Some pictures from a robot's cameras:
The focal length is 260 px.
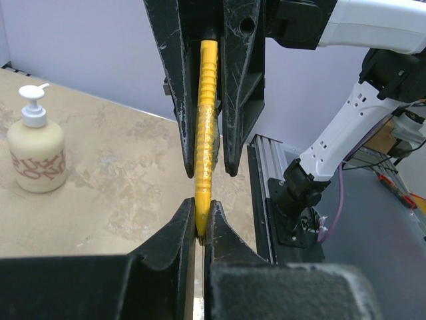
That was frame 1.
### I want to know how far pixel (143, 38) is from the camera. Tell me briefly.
Depth: 66.1 centimeters.

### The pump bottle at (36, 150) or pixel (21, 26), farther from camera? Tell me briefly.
Pixel (21, 26).

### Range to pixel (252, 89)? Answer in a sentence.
It's roughly 17.1 centimeters from the lens.

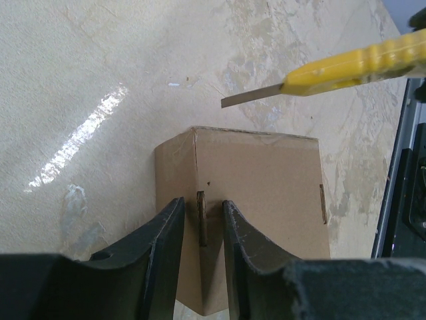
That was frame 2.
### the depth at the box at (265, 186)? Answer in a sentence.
Its depth is about 16.7 centimeters.

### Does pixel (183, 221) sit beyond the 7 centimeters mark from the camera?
yes

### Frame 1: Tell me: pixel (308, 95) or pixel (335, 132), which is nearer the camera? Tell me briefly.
Closer: pixel (335, 132)

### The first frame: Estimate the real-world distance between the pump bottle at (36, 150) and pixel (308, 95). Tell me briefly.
About 68.0 centimeters, straight-line.

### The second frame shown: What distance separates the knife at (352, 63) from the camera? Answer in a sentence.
I'd estimate 7.5 centimeters.

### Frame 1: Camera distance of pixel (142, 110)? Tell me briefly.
79.8 centimeters.

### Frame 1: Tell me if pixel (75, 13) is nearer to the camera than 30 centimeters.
no

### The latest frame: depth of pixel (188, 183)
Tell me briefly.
Approximately 15.0 centimeters.

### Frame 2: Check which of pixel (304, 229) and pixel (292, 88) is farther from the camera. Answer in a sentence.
It would be pixel (304, 229).

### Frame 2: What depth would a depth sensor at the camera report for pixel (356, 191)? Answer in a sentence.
I'd estimate 33.5 centimeters.

